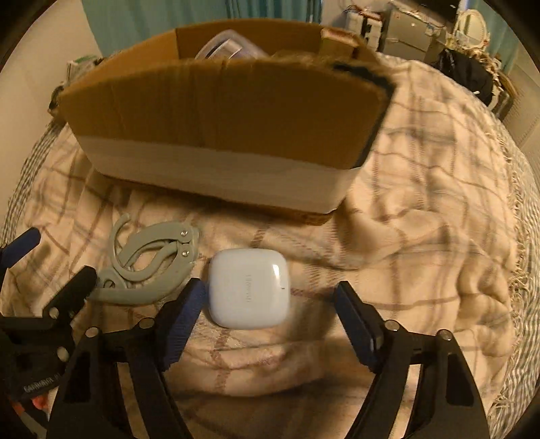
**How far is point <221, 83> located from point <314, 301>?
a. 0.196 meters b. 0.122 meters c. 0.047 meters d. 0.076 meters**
b.

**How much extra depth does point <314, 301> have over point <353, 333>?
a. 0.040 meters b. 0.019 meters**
a.

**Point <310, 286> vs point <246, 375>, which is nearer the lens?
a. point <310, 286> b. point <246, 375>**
b.

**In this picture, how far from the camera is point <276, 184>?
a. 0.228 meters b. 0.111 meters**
b.

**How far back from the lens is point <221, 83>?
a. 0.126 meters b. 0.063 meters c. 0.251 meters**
b.

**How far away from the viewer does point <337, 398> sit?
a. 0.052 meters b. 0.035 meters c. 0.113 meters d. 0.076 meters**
d.

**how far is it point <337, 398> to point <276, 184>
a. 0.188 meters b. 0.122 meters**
b.

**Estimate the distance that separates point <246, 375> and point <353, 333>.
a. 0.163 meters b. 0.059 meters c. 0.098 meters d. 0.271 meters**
b.

